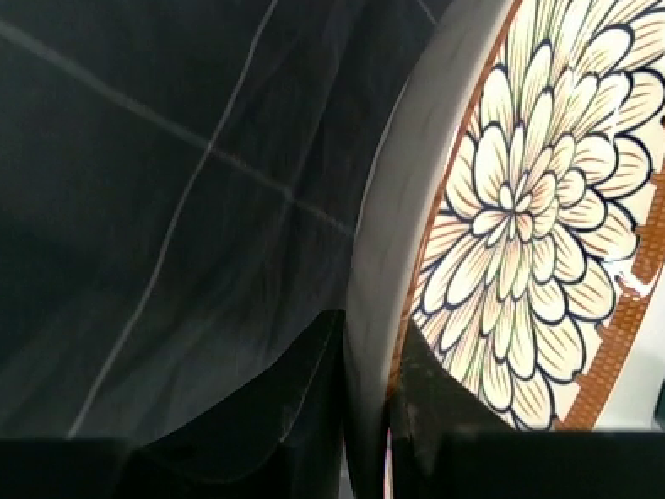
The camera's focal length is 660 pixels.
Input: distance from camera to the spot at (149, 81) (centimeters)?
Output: 17.3
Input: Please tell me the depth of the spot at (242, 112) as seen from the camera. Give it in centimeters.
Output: 19.4
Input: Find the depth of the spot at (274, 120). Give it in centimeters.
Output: 20.3
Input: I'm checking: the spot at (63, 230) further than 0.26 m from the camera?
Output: No.
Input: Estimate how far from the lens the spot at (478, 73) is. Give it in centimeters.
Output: 9.1
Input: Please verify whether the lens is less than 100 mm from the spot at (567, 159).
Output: No.
